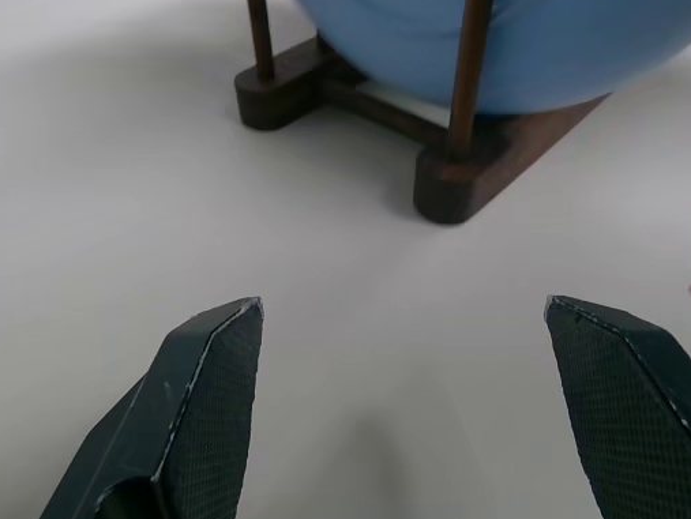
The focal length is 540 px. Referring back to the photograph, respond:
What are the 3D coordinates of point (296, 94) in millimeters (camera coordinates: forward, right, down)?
(234, -21, -71)

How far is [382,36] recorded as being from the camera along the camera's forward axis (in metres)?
0.19

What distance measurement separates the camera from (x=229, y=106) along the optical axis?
0.819ft

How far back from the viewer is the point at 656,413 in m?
0.07

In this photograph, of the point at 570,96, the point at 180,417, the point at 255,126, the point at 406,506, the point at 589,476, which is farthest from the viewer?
the point at 255,126

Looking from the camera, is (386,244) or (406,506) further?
(386,244)

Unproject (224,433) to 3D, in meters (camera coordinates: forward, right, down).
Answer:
(0.078, -0.018, 0.026)

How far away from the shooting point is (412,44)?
183mm

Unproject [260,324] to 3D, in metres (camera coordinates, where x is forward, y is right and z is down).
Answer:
(0.103, -0.016, 0.013)

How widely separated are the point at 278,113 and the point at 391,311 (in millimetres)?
114

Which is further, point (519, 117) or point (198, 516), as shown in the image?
point (519, 117)

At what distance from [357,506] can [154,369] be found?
0.214ft

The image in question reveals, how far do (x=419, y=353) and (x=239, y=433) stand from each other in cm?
7.0

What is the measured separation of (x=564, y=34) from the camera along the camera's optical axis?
14.9 cm

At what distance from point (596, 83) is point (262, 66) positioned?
131 millimetres

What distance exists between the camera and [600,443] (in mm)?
83

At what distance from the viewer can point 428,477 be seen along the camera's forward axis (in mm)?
121

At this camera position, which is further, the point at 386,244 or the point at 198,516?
the point at 386,244

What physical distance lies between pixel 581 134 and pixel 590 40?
90 mm

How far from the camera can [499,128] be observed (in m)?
0.20

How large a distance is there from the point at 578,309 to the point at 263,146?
164 mm

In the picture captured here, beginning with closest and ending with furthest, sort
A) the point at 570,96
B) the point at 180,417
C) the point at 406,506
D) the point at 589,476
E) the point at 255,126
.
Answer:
1. the point at 180,417
2. the point at 589,476
3. the point at 406,506
4. the point at 570,96
5. the point at 255,126

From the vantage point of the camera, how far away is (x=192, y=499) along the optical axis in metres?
0.07
